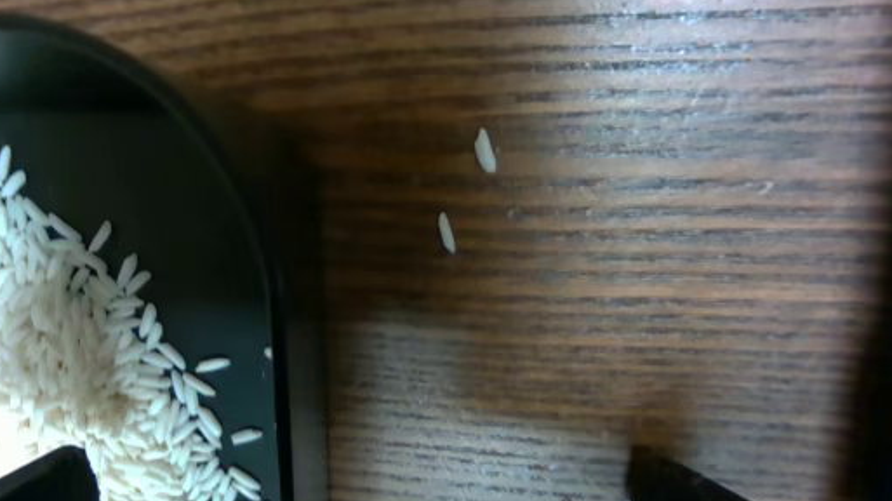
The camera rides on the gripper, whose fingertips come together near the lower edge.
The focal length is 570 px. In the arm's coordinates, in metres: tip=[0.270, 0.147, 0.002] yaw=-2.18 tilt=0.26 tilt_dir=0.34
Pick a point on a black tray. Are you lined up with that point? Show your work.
Black tray: at (68, 110)
Going straight down, the gripper lands at: (373, 440)
Gap right in the picture ≈ -0.055 m
Gap up in the picture ≈ 0.059 m
Picture right, in the arm's axes = (cos(yaw), sin(yaw)) = (cos(-2.18), sin(-2.18)) = (-0.572, -0.820)
Picture up, in the arm's axes = (-sin(yaw), cos(yaw)) = (0.820, -0.572)
Move = gap right × picture right + gap up × picture up = -0.055 × (-0.572, -0.820) + 0.059 × (0.820, -0.572) = (0.080, 0.011) m
Target = tip + move = (0.270, 0.147) + (0.080, 0.011) = (0.350, 0.158) m
Distance to move = √(0.080² + 0.011²) = 0.081 m
Lined up (within 0.02 m)? 0.081 ≥ 0.02, so no
